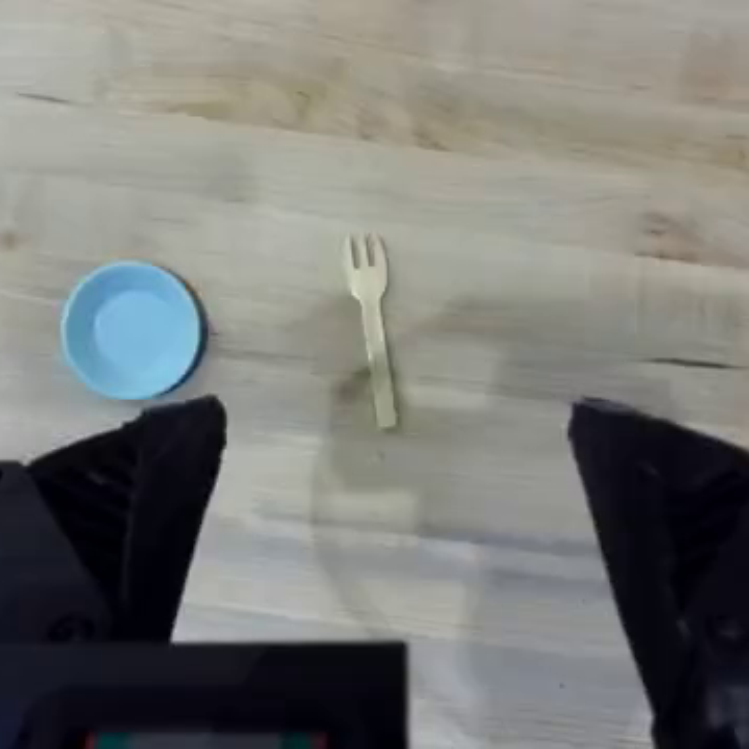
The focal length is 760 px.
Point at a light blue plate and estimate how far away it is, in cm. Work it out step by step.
Position in the image: (132, 321)
Opposite edges: (63, 330), (202, 330)
Size in the image = 202 - 63 = 139 px
Actual size: about 7.9 cm
Depth = focal length * actual size / size in the image = 760 * 7.9 / 139 = 43.2 cm
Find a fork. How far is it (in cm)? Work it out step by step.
Position in the image: (365, 248)
Opposite edges: (362, 238), (386, 428)
Size in the image = sqrt((386 - 362)^2 + (428 - 238)^2) = 192 px
Actual size: about 11.0 cm
Depth = focal length * actual size / size in the image = 760 * 11.0 / 192 = 43.5 cm
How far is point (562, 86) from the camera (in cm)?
44.2
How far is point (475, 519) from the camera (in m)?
0.45
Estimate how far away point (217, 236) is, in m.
0.44
